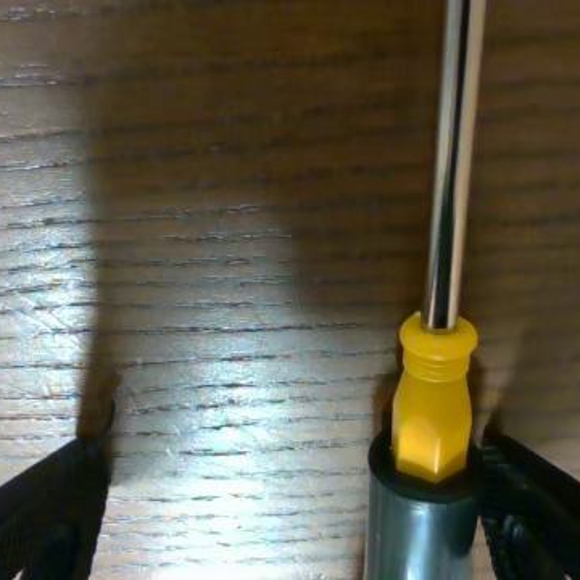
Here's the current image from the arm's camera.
Prompt: Do you know how far the fingertips are from the screwdriver located at (x=422, y=522) in cm? Round it.
Response: 3

